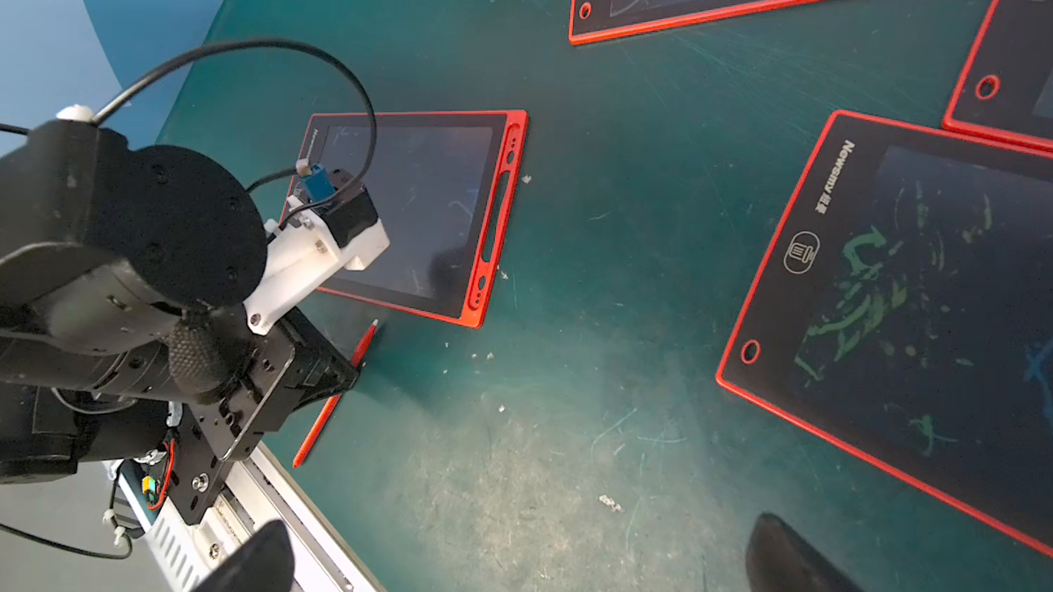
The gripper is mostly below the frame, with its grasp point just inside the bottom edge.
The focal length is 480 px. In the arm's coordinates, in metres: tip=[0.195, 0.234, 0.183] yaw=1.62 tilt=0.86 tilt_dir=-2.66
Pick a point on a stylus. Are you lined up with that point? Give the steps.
Stylus: at (319, 427)
Spot straight below the gripper: (670, 489)
Error right in the picture ≈ -0.247 m
Error up in the picture ≈ 0.030 m
Picture right, in the arm's axes = (cos(yaw), sin(yaw)) = (cos(1.62), sin(1.62)) = (-0.049, 0.999)
Picture up, in the arm's axes = (-sin(yaw), cos(yaw)) = (-0.999, -0.049)
Move = error right × picture right + error up × picture up = -0.247 × (-0.049, 0.999) + 0.030 × (-0.999, -0.049) = (-0.018, -0.248) m
New position = tip + move = (0.195, 0.234) + (-0.018, -0.248) = (0.177, -0.014) m
Distance to move = √((-0.018)² + (-0.248)²) = 0.249 m
Lined up (within 0.02 m)? 0.249 ≥ 0.02, so no
